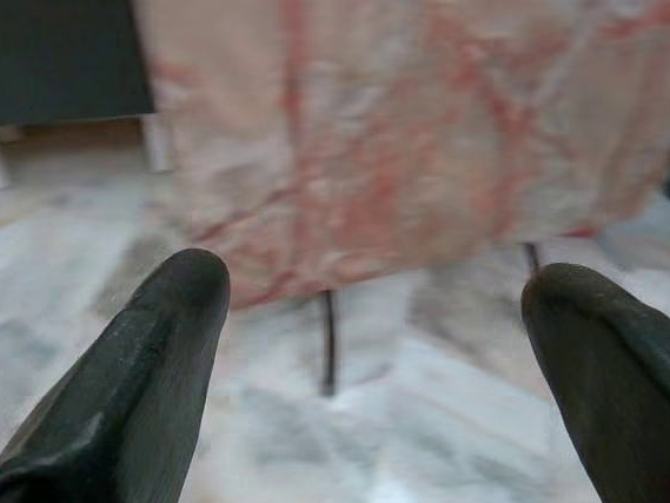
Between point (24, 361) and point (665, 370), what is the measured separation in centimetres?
103.1

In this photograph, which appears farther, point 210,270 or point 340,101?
point 340,101

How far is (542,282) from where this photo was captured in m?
0.094

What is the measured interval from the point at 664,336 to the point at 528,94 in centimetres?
64.4

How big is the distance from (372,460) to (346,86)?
0.591 m

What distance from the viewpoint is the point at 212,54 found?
45.8 cm

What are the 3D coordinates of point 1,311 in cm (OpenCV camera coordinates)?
(-65.4, 11.8, 94.2)

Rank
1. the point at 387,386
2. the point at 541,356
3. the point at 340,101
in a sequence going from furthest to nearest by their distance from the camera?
the point at 387,386
the point at 340,101
the point at 541,356

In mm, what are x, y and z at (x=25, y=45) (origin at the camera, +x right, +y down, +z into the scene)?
(-591, -393, 927)

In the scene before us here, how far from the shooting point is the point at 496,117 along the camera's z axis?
2.082 ft

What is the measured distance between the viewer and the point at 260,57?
47.5 cm

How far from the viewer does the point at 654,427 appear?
0.205 feet

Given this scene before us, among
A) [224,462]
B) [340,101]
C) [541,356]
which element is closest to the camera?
[541,356]

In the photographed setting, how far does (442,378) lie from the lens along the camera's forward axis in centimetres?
90.0

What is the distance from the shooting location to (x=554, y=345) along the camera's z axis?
89mm

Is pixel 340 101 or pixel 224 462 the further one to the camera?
pixel 224 462

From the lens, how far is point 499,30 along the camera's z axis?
55.2cm

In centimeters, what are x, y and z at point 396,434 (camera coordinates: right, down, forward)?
(10.6, 31.8, 81.8)

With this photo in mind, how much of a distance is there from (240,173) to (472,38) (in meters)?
0.308

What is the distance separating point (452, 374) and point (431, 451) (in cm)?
16.4

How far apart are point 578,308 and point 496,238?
0.771m

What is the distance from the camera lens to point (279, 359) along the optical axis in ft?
2.975

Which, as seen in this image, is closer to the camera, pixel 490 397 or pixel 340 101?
pixel 340 101
